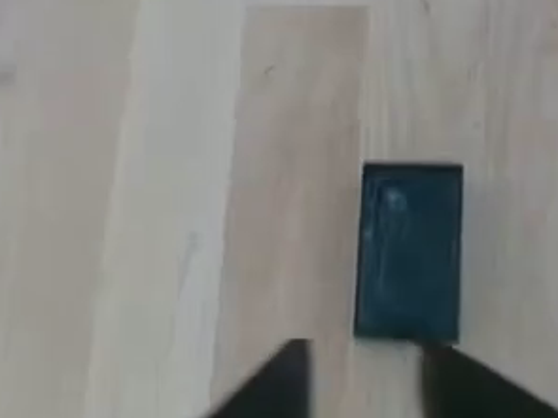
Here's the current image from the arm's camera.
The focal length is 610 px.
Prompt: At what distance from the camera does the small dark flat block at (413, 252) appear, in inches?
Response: About 7.8 in from the camera.

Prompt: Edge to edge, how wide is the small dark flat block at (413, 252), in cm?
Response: About 3.3 cm.

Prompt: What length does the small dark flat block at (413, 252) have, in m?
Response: That's around 0.058 m.

